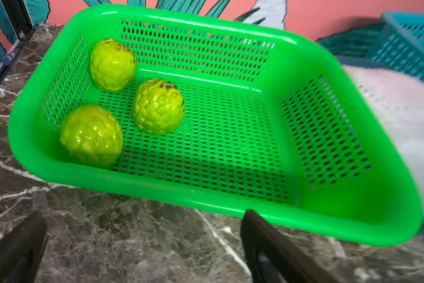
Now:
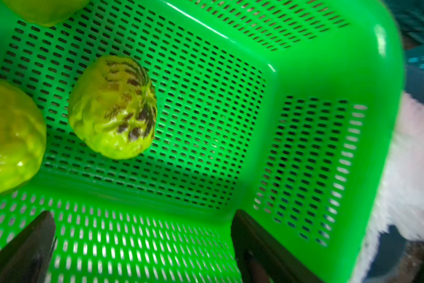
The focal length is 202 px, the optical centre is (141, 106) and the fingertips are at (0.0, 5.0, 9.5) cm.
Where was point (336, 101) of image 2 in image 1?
[308, 83]
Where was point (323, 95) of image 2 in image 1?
[299, 86]
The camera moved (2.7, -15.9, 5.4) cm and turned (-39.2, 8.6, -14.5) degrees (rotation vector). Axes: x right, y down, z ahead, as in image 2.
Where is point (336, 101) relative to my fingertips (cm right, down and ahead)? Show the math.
In image 1: (308, 83)
Lens distortion: small
With the camera's turn undone = (308, 83) rotated by (39.2, -8.6, 14.5) degrees = (318, -26)
Parallax in y = -26 - 101 = -127 px
Pixels from centre = -26 - 106 = -132 px
Depth = (focal length * move down - pixels from centre * move ahead) / parallax = (202 * (-15.9) - (-132) * 5.4) / (-127) = (-3211.8 - (-712.8)) / (-127) = -2499 / (-127) = 19.7 cm
Right of the camera: about 19.2 cm
Down from the camera: about -0.5 cm
Offset = (right, down, depth) - fingertips = (19.2, -0.5, 19.7) - (0.0, 5.0, 9.5) = (19.2, -5.5, 10.2) cm
Would closing now pinch that exact spot? no
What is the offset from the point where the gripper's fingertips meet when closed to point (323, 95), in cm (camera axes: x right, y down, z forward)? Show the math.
In image 1: (299, 86)
Lens distortion: small
With the camera's turn undone = (299, 86) rotated by (39.2, -8.6, 14.5) degrees = (308, -26)
Parallax in y = -26 - 95 = -121 px
Pixels from centre = -26 - 106 = -132 px
Depth = (focal length * move down - pixels from centre * move ahead) / parallax = (202 * (-15.9) - (-132) * 5.4) / (-121) = (-3211.8 - (-712.8)) / (-121) = -2499 / (-121) = 20.7 cm
Right of the camera = (x - centre x) * depth / focal length = (323 - 141) * 20.7 / 202 = 18.7 cm
Down from the camera = (y - centre y) * depth / focal length = (95 - 106) * 20.7 / 202 = -1.1 cm
Offset = (right, down, depth) - fingertips = (18.7, -1.1, 20.7) - (0.0, 5.0, 9.5) = (18.7, -6.1, 11.2) cm
Would closing now pinch that exact spot? no
